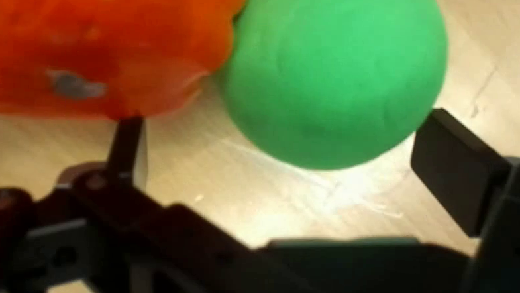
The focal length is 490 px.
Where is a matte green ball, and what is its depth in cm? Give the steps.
Pixel: (336, 54)
Opposite edges: (238, 19), (436, 98)
Apparent size = √((436 − 238)² + (98 − 19)²) = 213 px
True size ≈ 5.5 cm
Depth = focal length × true size / apparent size = 490 × 5.5 / 213 = 12.7 cm
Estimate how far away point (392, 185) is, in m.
0.178
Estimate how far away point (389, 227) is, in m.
0.182
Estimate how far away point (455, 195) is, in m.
0.135
